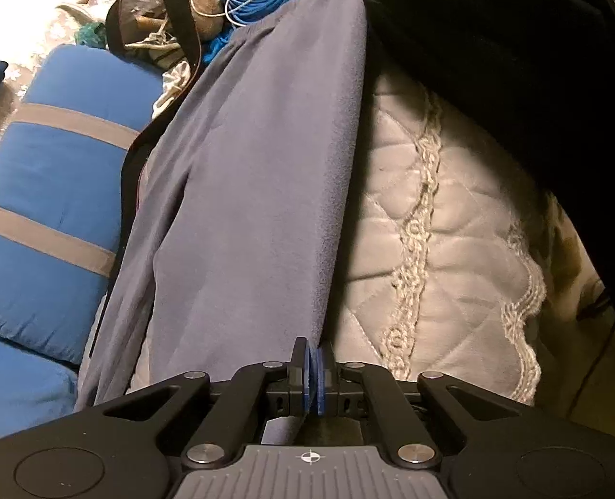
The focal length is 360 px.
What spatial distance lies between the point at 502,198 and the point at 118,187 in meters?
0.58

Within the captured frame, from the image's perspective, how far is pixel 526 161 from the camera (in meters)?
0.17

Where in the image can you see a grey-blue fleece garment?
(265, 183)

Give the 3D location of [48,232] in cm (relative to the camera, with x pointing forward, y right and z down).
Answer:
(48.1, -43.1, -3.4)

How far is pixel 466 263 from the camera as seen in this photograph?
15.8cm

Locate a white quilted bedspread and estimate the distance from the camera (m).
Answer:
(447,250), 0.161 m

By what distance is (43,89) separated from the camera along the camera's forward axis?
49.9 cm

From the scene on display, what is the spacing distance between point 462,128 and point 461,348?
12.1 centimetres

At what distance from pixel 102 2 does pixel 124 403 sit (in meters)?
0.84

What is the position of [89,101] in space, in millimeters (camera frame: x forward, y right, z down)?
(532, -403, -281)

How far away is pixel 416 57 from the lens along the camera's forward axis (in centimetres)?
18.4

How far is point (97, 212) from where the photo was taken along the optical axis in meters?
0.53

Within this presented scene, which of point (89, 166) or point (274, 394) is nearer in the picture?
point (274, 394)

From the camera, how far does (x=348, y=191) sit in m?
0.20

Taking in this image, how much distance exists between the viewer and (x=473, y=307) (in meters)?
0.15

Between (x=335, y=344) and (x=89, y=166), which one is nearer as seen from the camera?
(x=335, y=344)

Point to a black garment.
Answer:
[552,63]

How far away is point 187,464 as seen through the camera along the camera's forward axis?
56 mm

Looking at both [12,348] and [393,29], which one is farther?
[12,348]

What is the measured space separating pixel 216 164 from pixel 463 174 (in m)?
0.20
